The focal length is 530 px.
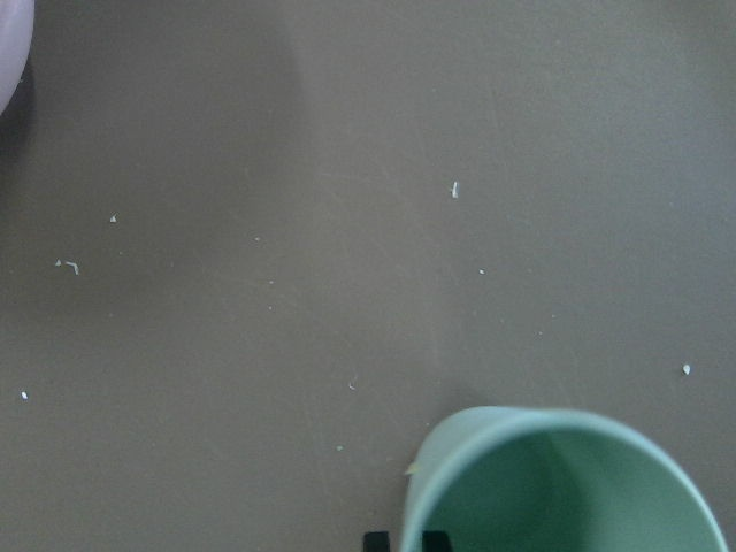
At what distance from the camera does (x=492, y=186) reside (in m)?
0.22

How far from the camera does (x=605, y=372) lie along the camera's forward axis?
209mm

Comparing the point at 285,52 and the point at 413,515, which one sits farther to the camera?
the point at 285,52

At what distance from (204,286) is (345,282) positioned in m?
0.06

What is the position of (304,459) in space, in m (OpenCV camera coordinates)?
(-0.025, 0.070, 0.207)

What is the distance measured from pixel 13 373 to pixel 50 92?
12.5cm

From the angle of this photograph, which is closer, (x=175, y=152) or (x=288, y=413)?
(x=288, y=413)

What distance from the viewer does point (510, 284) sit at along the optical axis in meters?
0.22

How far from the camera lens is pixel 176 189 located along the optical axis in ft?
0.75

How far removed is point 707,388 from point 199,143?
230mm

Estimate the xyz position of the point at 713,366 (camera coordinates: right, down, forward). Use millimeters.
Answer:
(134, 34, 207)

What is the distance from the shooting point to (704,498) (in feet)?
0.65

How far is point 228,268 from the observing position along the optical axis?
8.76 inches

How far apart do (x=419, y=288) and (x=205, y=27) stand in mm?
154

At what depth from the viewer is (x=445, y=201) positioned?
0.735ft

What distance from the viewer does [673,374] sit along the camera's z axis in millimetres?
207

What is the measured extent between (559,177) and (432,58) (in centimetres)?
7.6

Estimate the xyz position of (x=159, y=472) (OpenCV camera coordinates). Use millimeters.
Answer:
(-82, 75, 209)

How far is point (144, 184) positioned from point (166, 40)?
69 mm

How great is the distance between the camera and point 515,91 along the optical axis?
23.2cm
